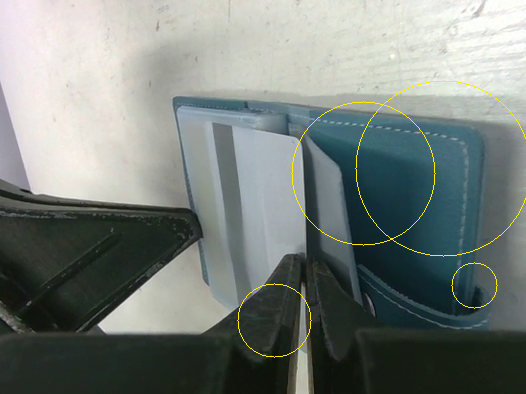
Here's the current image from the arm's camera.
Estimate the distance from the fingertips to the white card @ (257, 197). 0.032 metres
